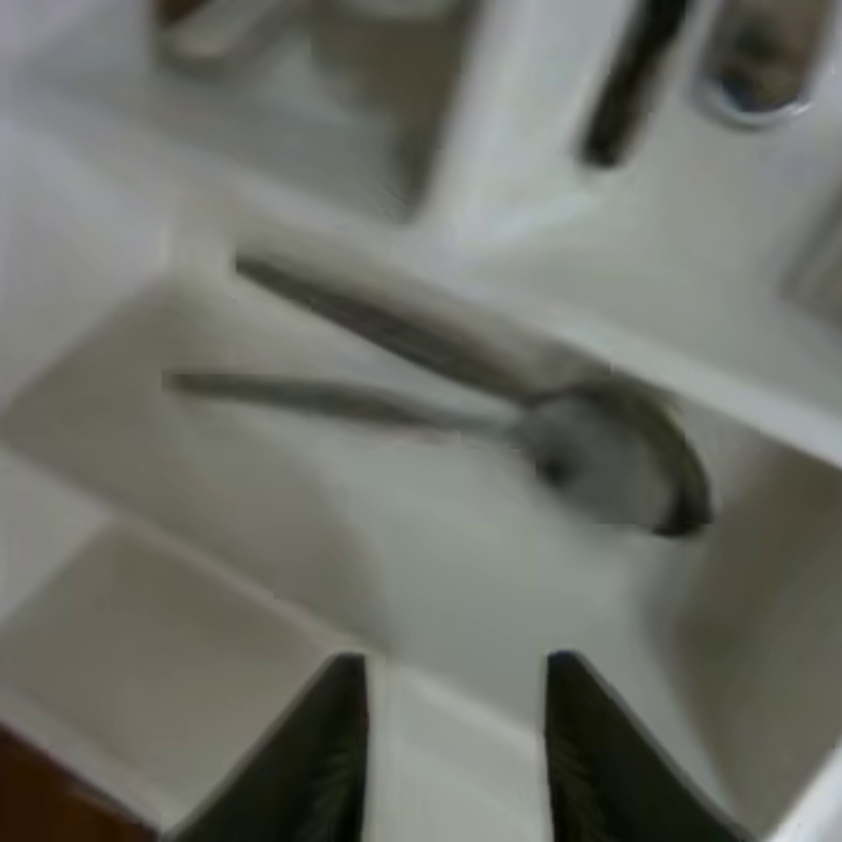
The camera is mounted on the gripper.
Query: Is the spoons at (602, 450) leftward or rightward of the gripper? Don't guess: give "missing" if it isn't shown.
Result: Right
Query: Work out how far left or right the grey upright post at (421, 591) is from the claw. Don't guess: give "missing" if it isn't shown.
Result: missing
